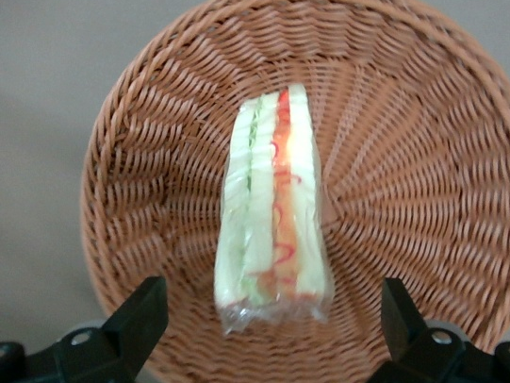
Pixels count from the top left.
Is the basket seen at (452,123) left or right of the robot hand?

right

Quick one: depth of the basket seen at (452,123)?

approximately 0.259 m

I need to point straight at the sandwich seen at (272,218). How much left/right, how much up/down?

left 0.003 m, up 0.026 m

If the hand keeps moving straight where it points, how far until the fingertips are level with the sandwich seen at (272,218)?

approximately 0.014 m

As the gripper's camera sees it, which way, up or down, to aim at the basket seen at (452,123)?

up

